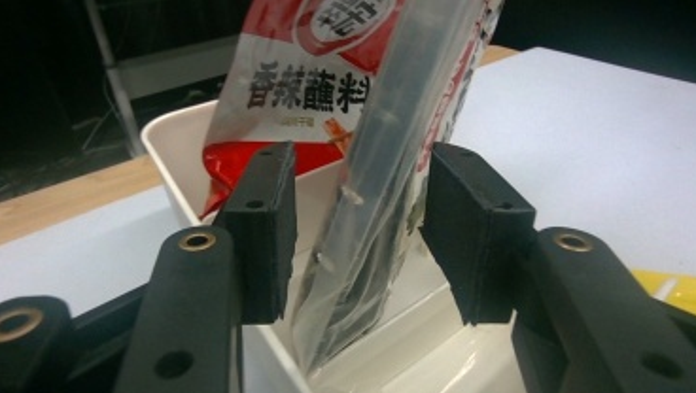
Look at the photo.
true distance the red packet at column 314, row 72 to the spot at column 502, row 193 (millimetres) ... 191
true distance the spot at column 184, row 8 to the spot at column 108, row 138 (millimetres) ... 612
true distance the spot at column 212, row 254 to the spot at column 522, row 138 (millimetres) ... 399
